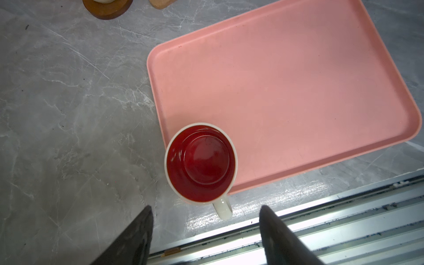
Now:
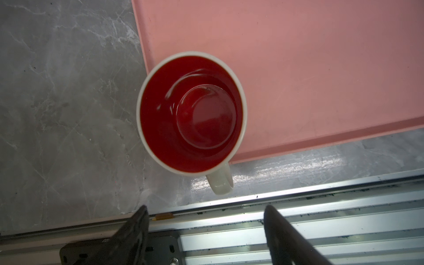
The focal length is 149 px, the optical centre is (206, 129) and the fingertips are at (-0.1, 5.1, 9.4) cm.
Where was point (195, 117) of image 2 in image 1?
[198, 161]
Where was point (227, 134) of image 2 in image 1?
[224, 171]
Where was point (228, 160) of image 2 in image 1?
[228, 190]
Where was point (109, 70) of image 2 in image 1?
[128, 126]
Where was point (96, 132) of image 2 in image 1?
[113, 177]
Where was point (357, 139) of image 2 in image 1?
[315, 167]
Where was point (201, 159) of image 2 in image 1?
[207, 192]
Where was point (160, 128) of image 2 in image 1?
[176, 172]
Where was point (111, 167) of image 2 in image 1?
[126, 207]
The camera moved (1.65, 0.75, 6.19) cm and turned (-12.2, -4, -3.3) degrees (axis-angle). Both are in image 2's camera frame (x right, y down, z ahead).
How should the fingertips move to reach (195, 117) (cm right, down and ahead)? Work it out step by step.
Same point in image 1: (198, 161)
Lens distortion: small
With the camera's turn undone = (198, 161) rotated by (12.2, 4, 3.3) degrees = (208, 129)
Disparity in x = 208 − 195 = 13 px
Pixels from centre = 208 − 206 = 2 px
Depth = (focal length × move right − pixels from centre × move ahead) / disparity = (149 × 1.65 − 2 × 6.19) / 13 = (245.85 − 12.38) / 13 = 233.47 / 13 = 18.0 cm
Right of the camera = (x − centre x) × depth / focal length = (195 − 206) × 18.0 / 149 = -1.3 cm
Down from the camera = (y − centre y) × depth / focal length = (117 − 129) × 18.0 / 149 = -1.4 cm
Offset = (right, down, depth) − fingertips = (-1.3, -1.4, 18.0) − (-0.1, 5.1, 9.4) = (-1.2, -6.5, 8.6) cm
If I closed now, would that point be between the fingertips? no
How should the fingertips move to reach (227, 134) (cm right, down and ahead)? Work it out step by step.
Same point in image 1: (224, 171)
Lens distortion: small
With the camera's turn undone = (224, 171) rotated by (12.2, 4, 3.3) degrees = (232, 140)
Disparity in y = 140 − 134 = 6 px, too small to triangulate
Depth ≈ 17.9 cm
Right of the camera ≈ 2.4 cm
Down from the camera ≈ 0.5 cm
Offset = (right, down, depth) − fingertips = (2.4, 0.5, 17.9) − (-0.1, 5.1, 9.4) = (2.5, -4.6, 8.5) cm
If I closed now, would that point be between the fingertips? no
